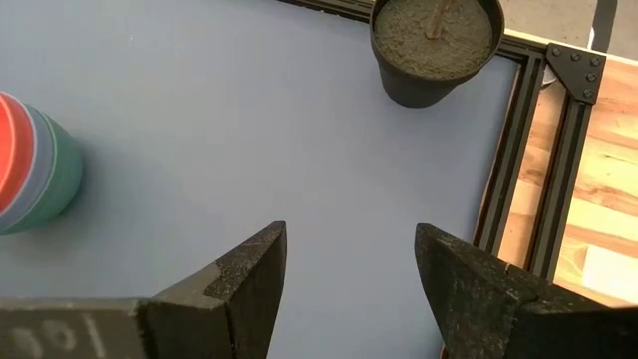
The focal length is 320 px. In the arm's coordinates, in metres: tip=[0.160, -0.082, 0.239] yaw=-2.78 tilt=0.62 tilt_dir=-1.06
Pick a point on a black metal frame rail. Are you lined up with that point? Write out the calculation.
Black metal frame rail: at (518, 150)
Going straight down, the gripper lands at: (356, 254)
Error right in the image ≈ 0.178 m
Error up in the image ≈ 0.110 m
Image right, in the arm's axes = (cos(yaw), sin(yaw)) = (cos(-2.78), sin(-2.78)) = (-0.935, -0.354)
Image up, in the arm's axes = (-sin(yaw), cos(yaw)) = (0.354, -0.935)
Move = error right × image right + error up × image up = 0.178 × (-0.935, -0.354) + 0.110 × (0.354, -0.935) = (-0.127, -0.166) m
Goal = tip + move = (0.160, -0.082) + (-0.127, -0.166) = (0.033, -0.248) m
Length of the move = √((-0.127)² + (-0.166)²) = 0.209 m
Lined up (within 0.02 m)? 0.209 ≥ 0.02, so no
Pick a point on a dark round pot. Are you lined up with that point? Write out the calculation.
Dark round pot: at (436, 50)
Going straight down, the gripper lands at: (356, 254)
Error right in the image ≈ 0.080 m
Error up in the image ≈ 0.186 m
Image right, in the arm's axes = (cos(yaw), sin(yaw)) = (cos(-2.78), sin(-2.78)) = (-0.935, -0.354)
Image up, in the arm's axes = (-sin(yaw), cos(yaw)) = (0.354, -0.935)
Move = error right × image right + error up × image up = 0.080 × (-0.935, -0.354) + 0.186 × (0.354, -0.935) = (-0.009, -0.202) m
Goal = tip + move = (0.160, -0.082) + (-0.009, -0.202) = (0.151, -0.284) m
Length of the move = √((-0.009)² + (-0.202)²) = 0.202 m
Lined up (within 0.02 m)? 0.202 ≥ 0.02, so no
